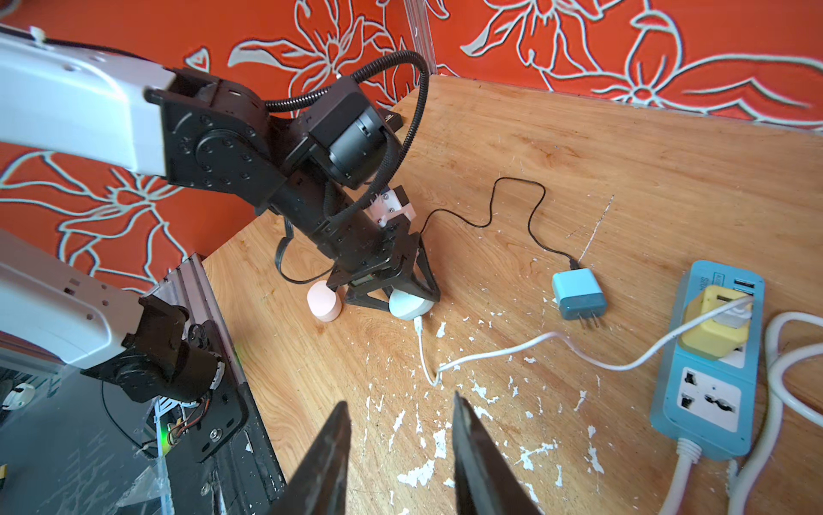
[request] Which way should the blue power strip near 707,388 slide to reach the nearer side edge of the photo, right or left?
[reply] right
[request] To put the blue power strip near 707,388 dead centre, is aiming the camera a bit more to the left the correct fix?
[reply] no
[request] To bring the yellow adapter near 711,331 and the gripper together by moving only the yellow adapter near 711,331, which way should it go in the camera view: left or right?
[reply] left
